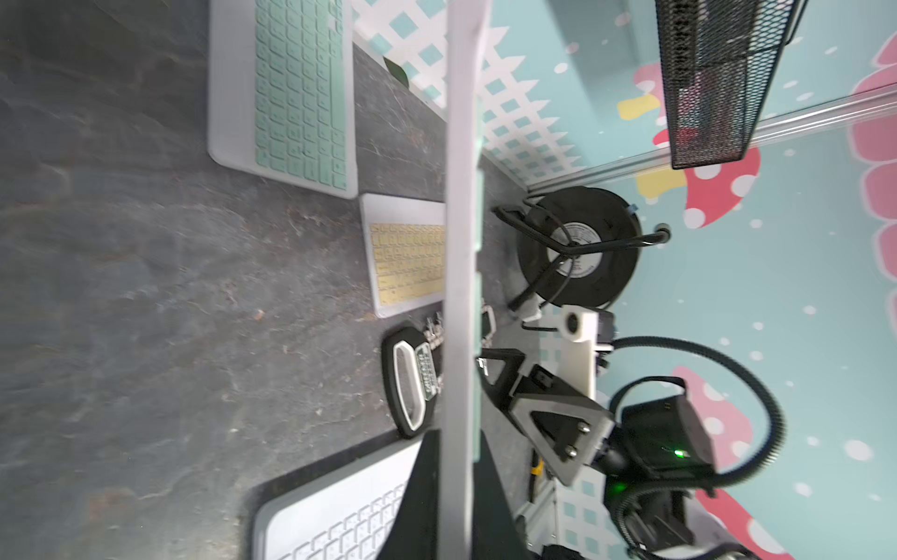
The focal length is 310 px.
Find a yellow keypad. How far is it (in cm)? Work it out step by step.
Pixel: (409, 248)
Edge pixels: (407, 224), (407, 300)
Apparent size = 300 - 224 = 76 px
Real size ~ 10.3 cm
Distance from the camera = focal length * real size / apparent size = 310 * 10.3 / 76 = 42.0 cm
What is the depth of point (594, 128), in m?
0.681
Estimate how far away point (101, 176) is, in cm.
21.3
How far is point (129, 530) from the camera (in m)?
0.209
